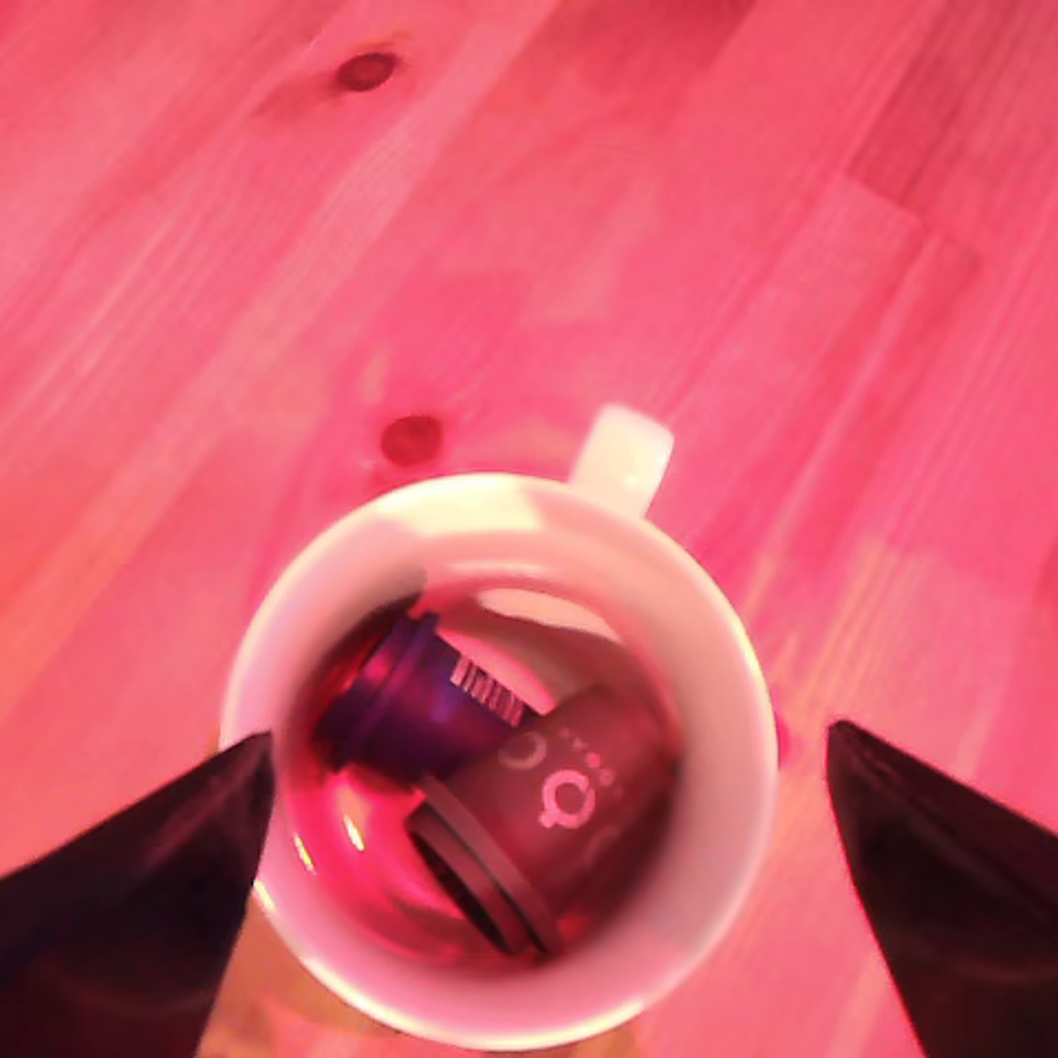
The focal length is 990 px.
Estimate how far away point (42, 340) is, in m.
0.237
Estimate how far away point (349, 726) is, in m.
0.177
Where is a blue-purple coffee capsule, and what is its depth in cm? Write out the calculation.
Pixel: (413, 710)
Opposite edges: (361, 761), (464, 655)
Span in the image = sqrt((464 - 361)**2 + (761 - 655)**2) = 148 px
Physical span ~ 2.7 cm
Distance = focal length * physical span / span in the image = 990 * 2.7 / 148 = 18.1 cm
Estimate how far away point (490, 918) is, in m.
0.164
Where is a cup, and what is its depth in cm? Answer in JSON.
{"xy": [574, 541], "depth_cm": 15.7}
